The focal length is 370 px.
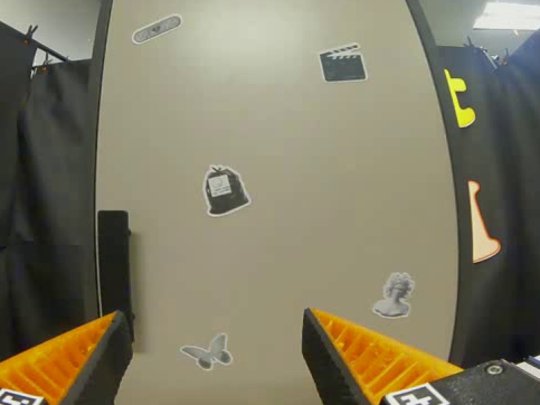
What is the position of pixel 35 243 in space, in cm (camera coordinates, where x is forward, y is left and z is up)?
(97.6, 74.9, -17.8)

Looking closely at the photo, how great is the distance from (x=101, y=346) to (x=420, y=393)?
112 mm

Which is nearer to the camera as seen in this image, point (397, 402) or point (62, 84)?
point (397, 402)

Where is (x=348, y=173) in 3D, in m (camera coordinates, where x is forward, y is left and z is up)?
(0.325, -0.073, 0.028)

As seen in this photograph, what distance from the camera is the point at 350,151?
12.84 inches

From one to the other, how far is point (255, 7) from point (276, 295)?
0.34 m

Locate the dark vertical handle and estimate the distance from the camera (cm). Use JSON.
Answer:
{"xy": [114, 263], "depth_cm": 29.4}

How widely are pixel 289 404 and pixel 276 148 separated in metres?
0.29

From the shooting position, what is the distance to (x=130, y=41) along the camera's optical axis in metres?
0.34

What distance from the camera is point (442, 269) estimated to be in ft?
1.03

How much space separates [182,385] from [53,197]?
0.96 m

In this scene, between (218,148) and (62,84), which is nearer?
(218,148)

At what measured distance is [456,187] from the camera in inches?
12.56

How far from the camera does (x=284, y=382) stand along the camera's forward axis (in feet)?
1.01

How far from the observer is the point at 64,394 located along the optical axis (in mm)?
82

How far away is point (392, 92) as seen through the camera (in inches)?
12.95

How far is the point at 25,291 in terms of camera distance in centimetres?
94.4

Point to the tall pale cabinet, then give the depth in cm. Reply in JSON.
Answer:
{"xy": [278, 213], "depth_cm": 32.4}

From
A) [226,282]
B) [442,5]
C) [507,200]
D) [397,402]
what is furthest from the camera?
[442,5]
